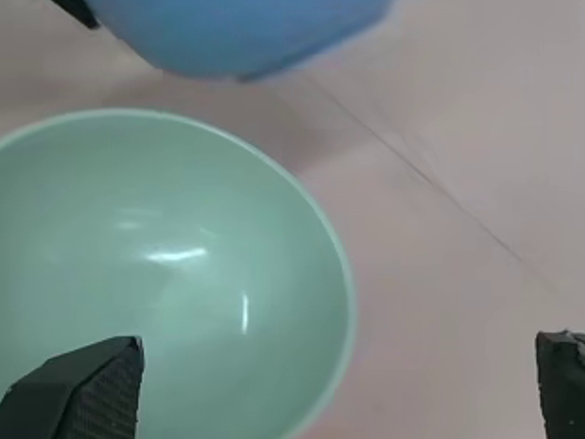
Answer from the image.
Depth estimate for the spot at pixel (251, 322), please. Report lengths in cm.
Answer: 28.5 centimeters
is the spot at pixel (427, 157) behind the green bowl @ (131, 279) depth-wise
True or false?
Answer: true
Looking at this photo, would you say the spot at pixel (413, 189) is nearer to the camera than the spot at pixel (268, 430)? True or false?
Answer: false
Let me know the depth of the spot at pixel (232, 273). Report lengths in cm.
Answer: 29.6 centimeters
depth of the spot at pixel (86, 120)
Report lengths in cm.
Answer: 25.3 centimeters
